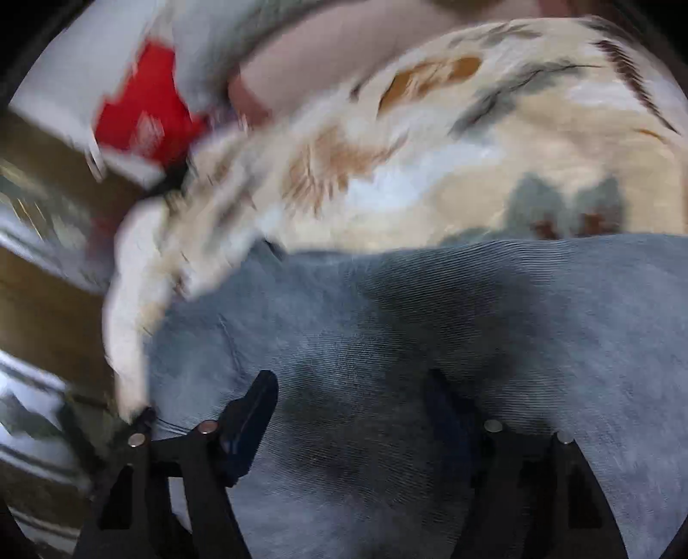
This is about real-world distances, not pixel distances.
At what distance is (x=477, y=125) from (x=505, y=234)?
0.107m

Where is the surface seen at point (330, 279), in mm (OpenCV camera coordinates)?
(-11, -14, 164)

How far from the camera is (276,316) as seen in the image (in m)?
0.182

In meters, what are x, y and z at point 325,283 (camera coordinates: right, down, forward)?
(-0.014, -0.012, 0.165)

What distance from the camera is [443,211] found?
0.461 ft

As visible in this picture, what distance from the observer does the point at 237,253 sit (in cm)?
26.9

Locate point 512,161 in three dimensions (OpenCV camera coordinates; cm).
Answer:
(9.8, -8.4, 11.9)

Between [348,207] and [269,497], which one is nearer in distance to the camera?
[269,497]

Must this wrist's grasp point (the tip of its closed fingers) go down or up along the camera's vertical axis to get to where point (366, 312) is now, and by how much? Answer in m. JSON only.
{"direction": "up", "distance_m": 0.031}

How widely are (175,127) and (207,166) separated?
164mm

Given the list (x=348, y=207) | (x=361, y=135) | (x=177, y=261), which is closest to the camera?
(x=348, y=207)

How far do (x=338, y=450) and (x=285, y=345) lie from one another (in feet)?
0.253

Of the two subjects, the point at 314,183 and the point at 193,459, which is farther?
the point at 314,183

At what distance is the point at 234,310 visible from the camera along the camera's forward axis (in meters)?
0.205

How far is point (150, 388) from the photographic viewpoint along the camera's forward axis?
0.238 metres

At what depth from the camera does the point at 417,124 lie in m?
0.186

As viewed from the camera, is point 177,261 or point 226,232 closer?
point 226,232

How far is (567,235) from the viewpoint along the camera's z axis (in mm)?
92

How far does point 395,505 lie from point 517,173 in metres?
0.183

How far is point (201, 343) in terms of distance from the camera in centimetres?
20.7

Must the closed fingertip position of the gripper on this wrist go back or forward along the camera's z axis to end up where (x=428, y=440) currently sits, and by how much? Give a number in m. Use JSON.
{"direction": "back", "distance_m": 0.030}

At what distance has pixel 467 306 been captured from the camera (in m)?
0.112

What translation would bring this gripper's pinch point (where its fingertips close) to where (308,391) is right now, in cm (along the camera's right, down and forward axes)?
(-2.4, 1.5, 1.7)

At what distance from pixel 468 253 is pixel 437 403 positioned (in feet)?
0.237

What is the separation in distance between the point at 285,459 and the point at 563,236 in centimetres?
19.3

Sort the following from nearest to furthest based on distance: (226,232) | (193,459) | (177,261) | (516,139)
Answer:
(193,459) < (516,139) < (226,232) < (177,261)

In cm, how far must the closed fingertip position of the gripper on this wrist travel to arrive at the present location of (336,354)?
1.9
